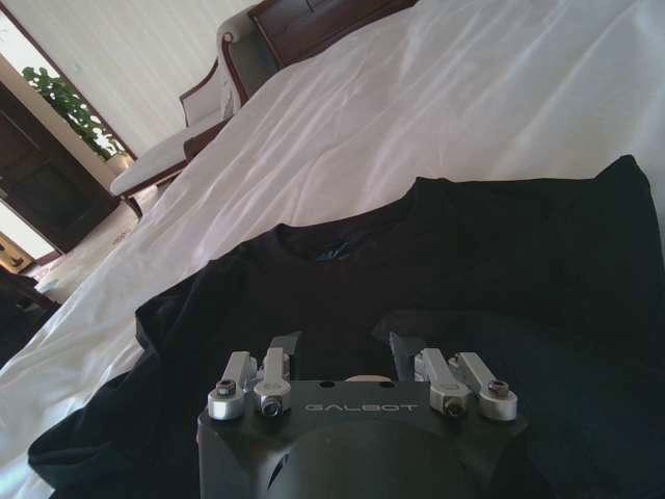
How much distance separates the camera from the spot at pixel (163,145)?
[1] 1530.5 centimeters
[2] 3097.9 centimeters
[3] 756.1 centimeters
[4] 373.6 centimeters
4
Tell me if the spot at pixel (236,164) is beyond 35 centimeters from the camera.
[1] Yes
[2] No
1
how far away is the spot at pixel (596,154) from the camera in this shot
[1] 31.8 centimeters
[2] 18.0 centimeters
1
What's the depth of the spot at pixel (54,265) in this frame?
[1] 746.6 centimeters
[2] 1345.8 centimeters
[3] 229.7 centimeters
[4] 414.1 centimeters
4
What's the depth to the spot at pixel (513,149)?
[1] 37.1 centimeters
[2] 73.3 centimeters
1
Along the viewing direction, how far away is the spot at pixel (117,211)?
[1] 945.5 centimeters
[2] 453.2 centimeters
2
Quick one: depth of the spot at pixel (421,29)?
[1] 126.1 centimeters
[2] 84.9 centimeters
2
